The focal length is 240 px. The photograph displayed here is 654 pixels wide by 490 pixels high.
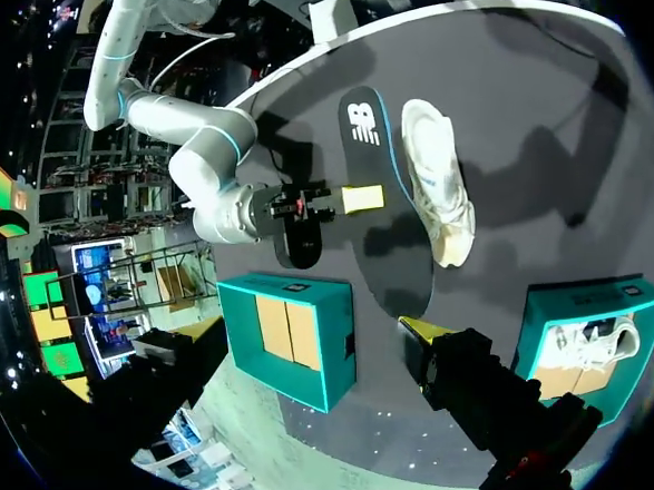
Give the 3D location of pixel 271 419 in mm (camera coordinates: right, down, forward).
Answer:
(-700, 2263, 2376)

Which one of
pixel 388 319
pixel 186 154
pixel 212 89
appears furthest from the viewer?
pixel 212 89

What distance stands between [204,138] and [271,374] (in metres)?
0.65

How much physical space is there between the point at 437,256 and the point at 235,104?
83.9 cm

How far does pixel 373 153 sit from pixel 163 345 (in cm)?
23.7

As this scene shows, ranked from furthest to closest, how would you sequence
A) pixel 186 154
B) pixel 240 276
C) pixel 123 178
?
pixel 123 178 → pixel 240 276 → pixel 186 154

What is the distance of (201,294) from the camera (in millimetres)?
2626

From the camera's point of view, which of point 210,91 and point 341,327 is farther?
point 210,91

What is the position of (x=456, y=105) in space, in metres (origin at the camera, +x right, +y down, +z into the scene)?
(0.252, -0.267, 0.346)

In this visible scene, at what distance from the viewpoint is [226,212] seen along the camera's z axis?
1.100 ft

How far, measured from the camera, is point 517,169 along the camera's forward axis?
30.6 centimetres

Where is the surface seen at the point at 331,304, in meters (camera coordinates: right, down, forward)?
(0.009, 0.123, 0.477)

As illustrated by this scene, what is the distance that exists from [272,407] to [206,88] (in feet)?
12.90

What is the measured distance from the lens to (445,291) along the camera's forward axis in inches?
16.57

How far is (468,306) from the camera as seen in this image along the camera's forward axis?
0.40 meters

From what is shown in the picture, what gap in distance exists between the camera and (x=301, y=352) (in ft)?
2.18

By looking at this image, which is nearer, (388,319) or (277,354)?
(388,319)

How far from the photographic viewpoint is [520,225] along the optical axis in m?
0.32

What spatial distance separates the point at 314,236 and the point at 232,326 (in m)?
0.52

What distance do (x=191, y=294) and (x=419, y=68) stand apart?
9.993 ft

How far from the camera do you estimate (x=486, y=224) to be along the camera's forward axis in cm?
36.0

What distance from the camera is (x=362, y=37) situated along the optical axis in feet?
1.37
